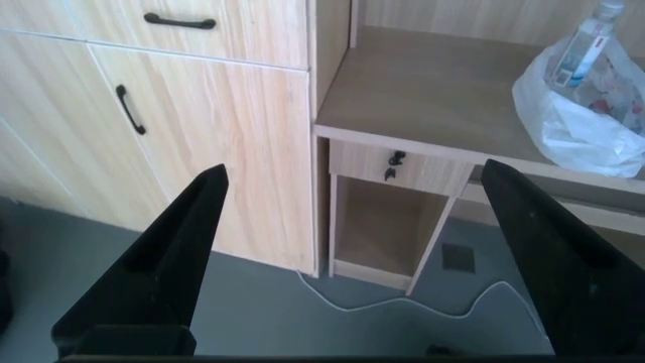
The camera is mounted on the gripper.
In camera coordinates, the point at (583,95) has a depth of 0.618 metres.
The z-distance from the camera to the point at (484,266) is 1.021 metres.
The range from the camera to the point at (52,201) is 1.009 metres.
The point at (327,327) lies at roughly 0.915 metres from the camera.
From the viewpoint of this photo, the point at (336,234) is 0.858 metres away.
